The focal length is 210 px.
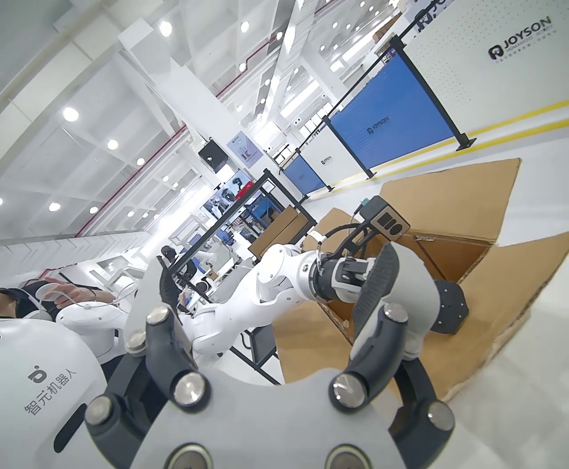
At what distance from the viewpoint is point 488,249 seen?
28.3 centimetres

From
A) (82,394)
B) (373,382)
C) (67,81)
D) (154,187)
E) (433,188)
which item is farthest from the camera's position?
(154,187)

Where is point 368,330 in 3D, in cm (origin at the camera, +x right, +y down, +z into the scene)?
(3.2, 3.5, 7.7)

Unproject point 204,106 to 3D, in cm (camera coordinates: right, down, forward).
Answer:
(-131.6, -222.0, 369.0)

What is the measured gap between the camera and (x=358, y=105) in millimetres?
2158

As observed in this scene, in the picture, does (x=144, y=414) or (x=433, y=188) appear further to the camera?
(x=433, y=188)

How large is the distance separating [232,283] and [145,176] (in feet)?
16.497

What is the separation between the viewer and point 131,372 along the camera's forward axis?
0.071 m

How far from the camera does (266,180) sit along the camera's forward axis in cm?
103.5

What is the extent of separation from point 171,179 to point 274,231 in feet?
17.284

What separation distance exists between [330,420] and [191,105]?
4536mm

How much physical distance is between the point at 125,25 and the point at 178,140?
2.212 meters

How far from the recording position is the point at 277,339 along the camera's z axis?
45.8 centimetres

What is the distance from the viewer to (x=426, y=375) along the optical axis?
7.4 centimetres

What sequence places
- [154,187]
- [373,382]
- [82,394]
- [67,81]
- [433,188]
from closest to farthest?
[373,382] → [82,394] → [433,188] → [67,81] → [154,187]

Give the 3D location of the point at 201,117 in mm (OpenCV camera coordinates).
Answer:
(-1365, -2032, 3689)

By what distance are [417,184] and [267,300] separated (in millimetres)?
384

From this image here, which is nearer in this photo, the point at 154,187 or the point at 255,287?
the point at 255,287

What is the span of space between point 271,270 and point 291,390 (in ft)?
0.983

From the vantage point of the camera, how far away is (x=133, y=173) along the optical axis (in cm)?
496.9

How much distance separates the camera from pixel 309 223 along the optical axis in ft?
3.470

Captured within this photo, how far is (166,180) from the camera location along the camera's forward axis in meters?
5.335

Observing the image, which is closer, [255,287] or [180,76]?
[255,287]
